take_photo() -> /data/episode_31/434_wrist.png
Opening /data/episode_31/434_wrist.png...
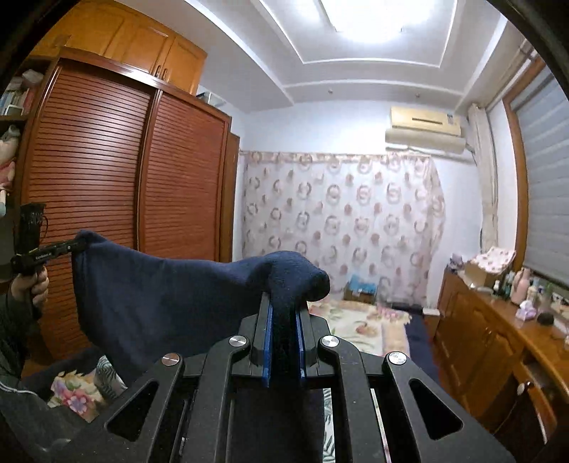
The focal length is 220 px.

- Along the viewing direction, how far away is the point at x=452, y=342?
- 1.33 m
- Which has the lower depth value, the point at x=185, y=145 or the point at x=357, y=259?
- the point at x=185, y=145
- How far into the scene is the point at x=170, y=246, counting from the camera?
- 1.04 m
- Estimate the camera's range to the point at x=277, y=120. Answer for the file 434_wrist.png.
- 2.30 m
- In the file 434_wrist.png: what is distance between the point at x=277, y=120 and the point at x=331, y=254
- 1.65 m
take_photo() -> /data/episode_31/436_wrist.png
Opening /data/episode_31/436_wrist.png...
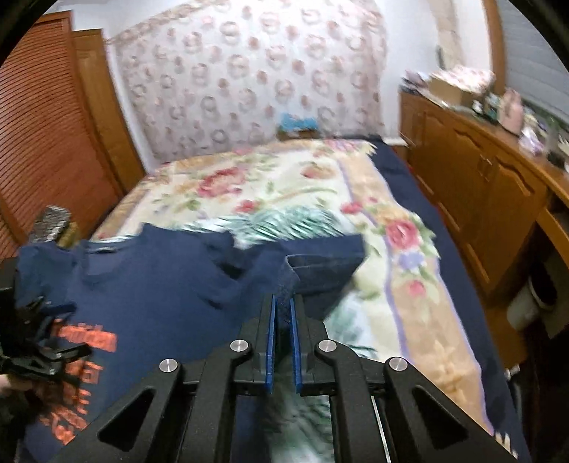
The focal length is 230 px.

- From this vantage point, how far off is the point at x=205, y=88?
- 1.46 m
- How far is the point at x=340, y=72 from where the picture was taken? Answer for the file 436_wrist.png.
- 1.37 m
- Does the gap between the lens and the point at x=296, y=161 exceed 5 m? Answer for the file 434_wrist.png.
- no
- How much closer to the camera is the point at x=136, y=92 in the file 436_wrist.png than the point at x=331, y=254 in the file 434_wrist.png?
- 0.81 m
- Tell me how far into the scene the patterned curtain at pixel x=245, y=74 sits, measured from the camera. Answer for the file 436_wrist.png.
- 1.42 m
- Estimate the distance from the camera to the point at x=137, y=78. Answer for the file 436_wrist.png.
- 1.30 m
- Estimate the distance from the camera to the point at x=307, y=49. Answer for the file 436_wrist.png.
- 1.28 m
